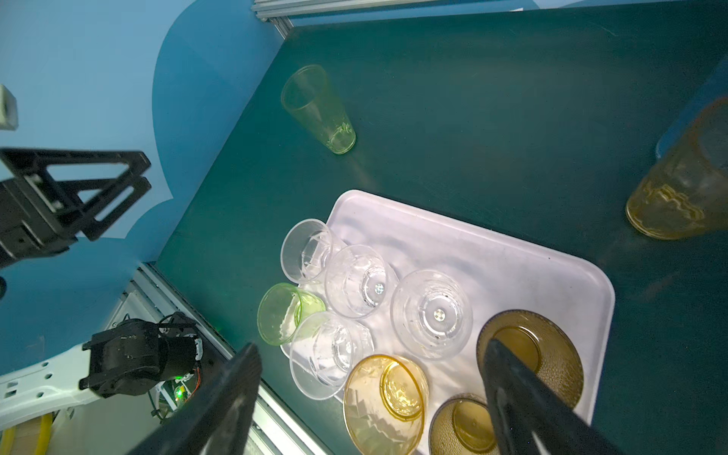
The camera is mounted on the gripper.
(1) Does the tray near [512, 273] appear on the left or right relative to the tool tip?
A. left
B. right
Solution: B.
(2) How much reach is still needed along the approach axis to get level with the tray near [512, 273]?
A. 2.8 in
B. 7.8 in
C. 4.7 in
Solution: B.
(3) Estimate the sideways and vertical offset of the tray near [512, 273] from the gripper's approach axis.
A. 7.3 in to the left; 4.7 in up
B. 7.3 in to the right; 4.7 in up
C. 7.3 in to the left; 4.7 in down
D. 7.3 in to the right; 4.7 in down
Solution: D.
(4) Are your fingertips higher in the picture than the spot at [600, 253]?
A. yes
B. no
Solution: B.
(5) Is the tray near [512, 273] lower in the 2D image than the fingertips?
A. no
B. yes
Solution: A.
